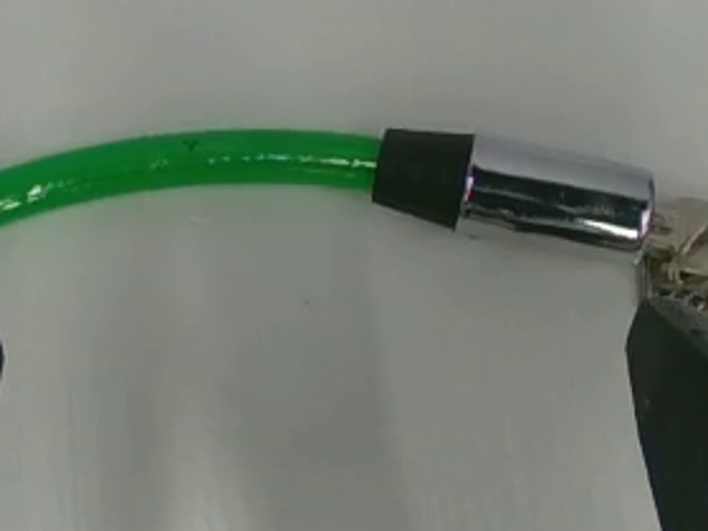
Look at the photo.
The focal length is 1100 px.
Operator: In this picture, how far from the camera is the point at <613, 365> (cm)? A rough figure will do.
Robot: 24
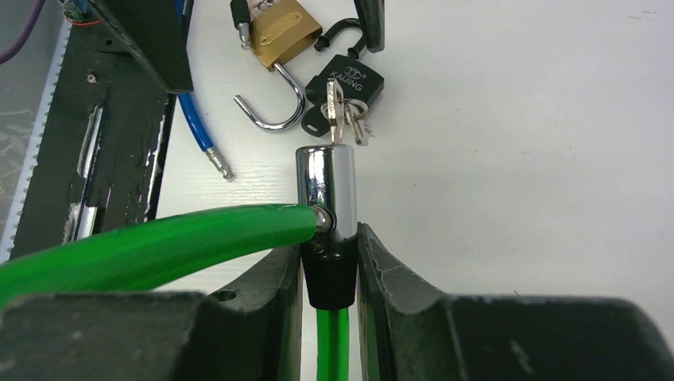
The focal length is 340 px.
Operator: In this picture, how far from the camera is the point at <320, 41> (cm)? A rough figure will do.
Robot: 33
